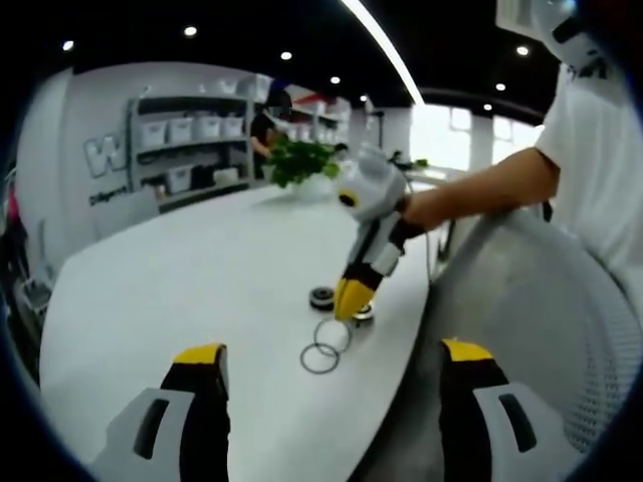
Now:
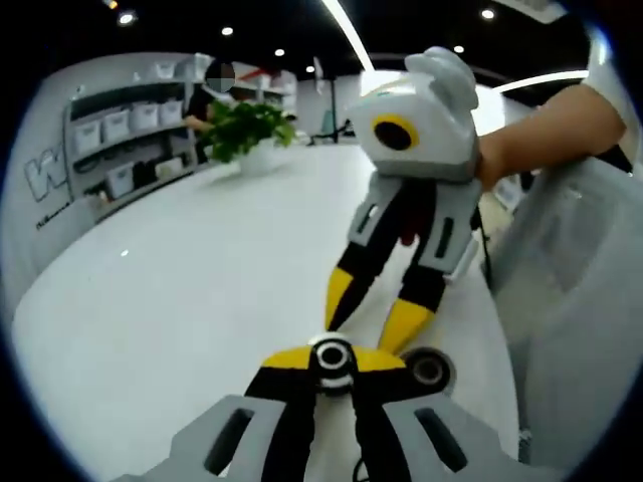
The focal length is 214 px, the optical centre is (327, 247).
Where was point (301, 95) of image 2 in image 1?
[354, 124]
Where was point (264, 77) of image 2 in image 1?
[320, 103]
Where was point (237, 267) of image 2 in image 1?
[288, 258]
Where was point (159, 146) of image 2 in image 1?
[218, 154]
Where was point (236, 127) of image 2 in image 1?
[294, 161]
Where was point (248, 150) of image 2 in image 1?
[301, 180]
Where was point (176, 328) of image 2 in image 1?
[249, 280]
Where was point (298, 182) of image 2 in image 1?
[336, 212]
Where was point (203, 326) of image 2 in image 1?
[266, 281]
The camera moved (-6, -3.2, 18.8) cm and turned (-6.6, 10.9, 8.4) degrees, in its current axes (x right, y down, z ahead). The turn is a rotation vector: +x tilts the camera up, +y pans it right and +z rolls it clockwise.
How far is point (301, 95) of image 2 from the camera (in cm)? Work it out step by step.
Match in image 1: (354, 124)
Lens distortion: too large to triangulate
Depth by eye ~ 415.7 cm
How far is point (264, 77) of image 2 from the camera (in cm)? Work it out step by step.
Match in image 1: (320, 103)
Lens distortion: too large to triangulate
Depth by eye ~ 252.7 cm
